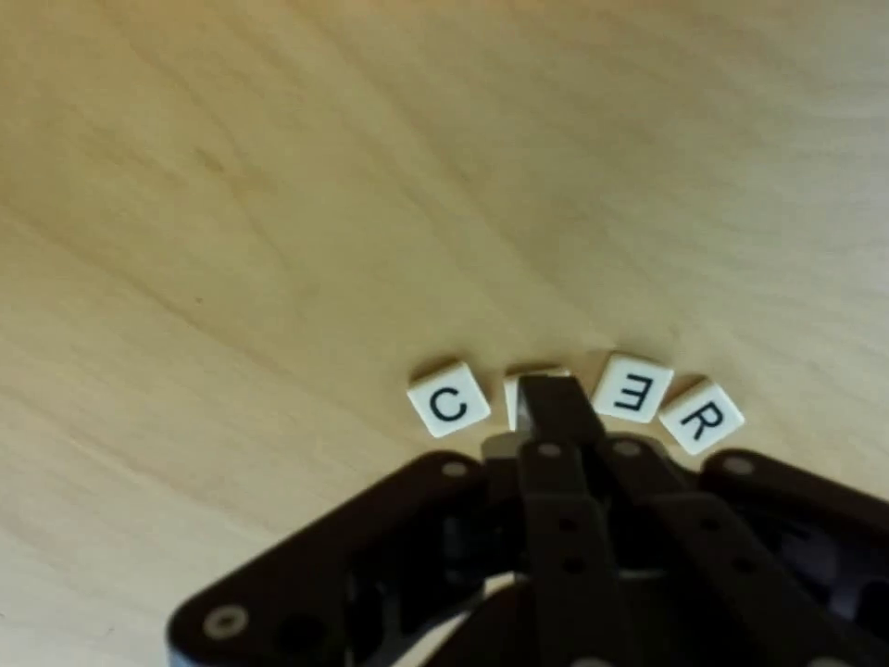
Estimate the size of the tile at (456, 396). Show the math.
Actual size ≈ 1.9 cm
Edges: (420, 415), (478, 386)
Size in pixels = √((478 - 420)² + (415 - 386)²) = 65 px
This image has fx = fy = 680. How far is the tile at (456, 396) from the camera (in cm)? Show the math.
Depth = focal length · actual size / size in pixels = 680 · 1.9 / 65 = 19.9 cm
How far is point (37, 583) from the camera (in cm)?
22.5
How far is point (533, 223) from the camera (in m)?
0.174
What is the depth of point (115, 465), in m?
0.204
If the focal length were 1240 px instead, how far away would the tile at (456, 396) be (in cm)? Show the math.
Depth = focal length · actual size / size in pixels = 1240 · 1.9 / 65 = 36.2 cm
